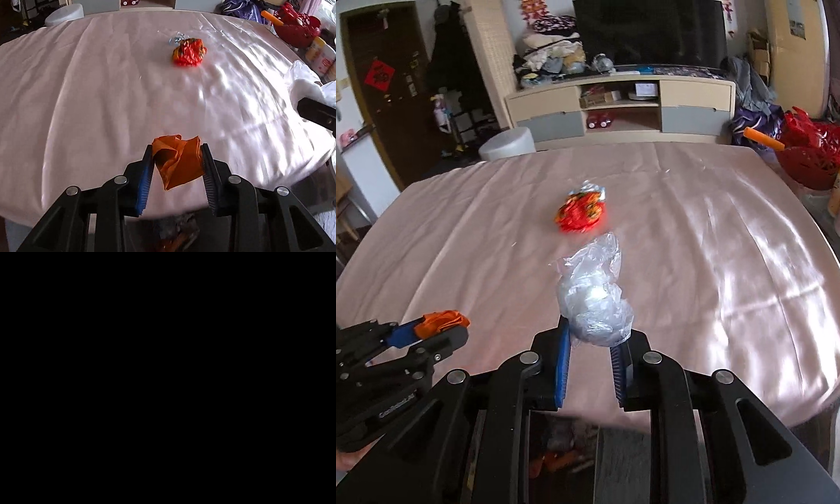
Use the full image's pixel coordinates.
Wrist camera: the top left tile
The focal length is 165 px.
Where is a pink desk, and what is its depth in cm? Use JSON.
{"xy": [71, 83], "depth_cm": 22.8}
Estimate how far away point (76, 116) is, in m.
0.193
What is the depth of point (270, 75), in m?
0.313
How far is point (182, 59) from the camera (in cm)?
27.6
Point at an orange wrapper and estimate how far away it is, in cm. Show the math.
Location: (178, 164)
Opposite edges: (156, 166), (201, 149)
Apparent size = sqrt((201 - 156)^2 + (166 - 149)^2) = 48 px
Real size ≈ 3.5 cm
Depth = focal length * real size / apparent size = 165 * 3.5 / 48 = 12.0 cm
